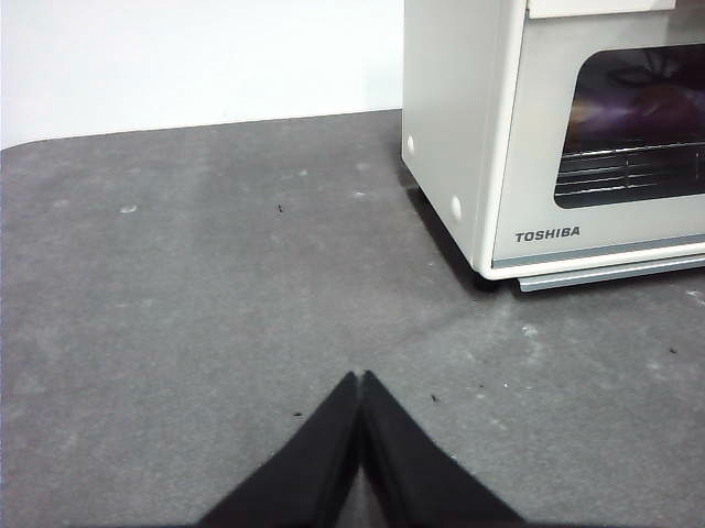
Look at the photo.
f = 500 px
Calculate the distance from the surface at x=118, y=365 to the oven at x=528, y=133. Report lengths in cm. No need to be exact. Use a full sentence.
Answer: The direct distance between the surface at x=118, y=365 and the oven at x=528, y=133 works out to 27 centimeters.
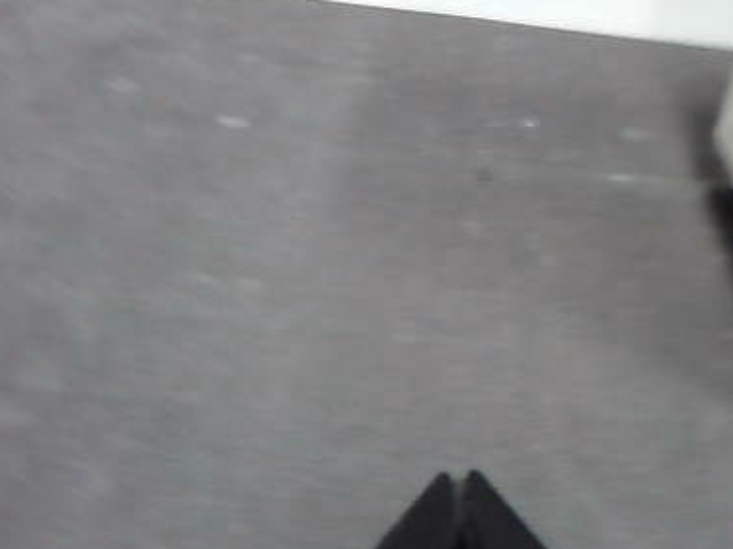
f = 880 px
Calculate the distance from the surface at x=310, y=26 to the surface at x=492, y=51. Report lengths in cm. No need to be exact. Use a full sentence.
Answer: The direct distance between the surface at x=310, y=26 and the surface at x=492, y=51 works out to 13 centimeters.
